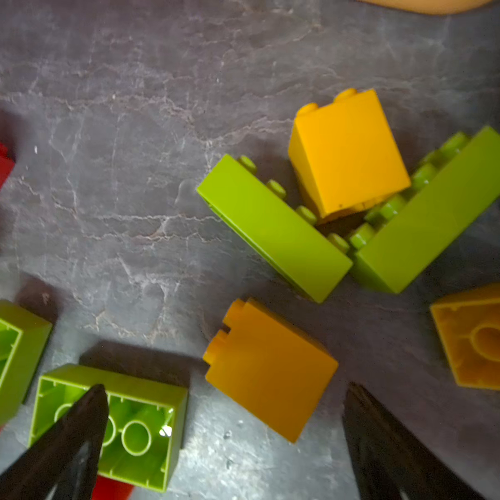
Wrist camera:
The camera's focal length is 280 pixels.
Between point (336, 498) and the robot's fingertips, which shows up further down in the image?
Point (336, 498)
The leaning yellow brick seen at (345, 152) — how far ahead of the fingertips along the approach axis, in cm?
Approximately 4.9 cm
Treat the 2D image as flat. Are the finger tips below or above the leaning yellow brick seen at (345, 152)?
Below
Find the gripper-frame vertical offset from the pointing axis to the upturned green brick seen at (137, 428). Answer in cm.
3.6 cm down
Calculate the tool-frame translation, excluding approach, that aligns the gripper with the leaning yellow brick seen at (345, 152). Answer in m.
0.049 m to the right, 0.068 m up
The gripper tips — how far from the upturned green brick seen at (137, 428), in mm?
Approximately 53 mm
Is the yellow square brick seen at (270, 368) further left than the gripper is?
No
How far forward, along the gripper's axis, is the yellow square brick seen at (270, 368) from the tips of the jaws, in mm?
Approximately 12 mm
